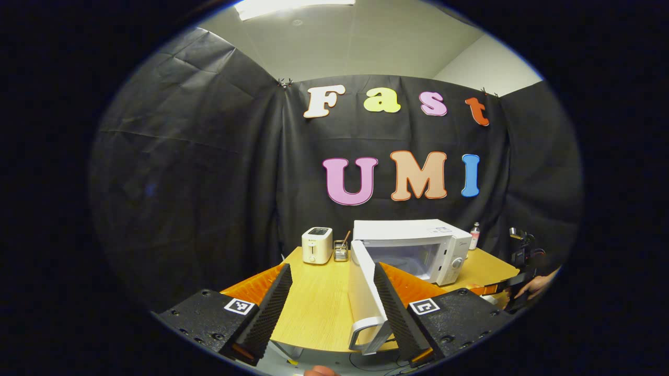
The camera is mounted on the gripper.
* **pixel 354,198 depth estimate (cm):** 92.7
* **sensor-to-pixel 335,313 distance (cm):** 36.4
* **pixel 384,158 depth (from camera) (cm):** 88.2
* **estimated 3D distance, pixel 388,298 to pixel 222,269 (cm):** 71.2
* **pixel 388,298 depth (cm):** 9.2
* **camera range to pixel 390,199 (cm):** 87.8
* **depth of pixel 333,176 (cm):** 95.0
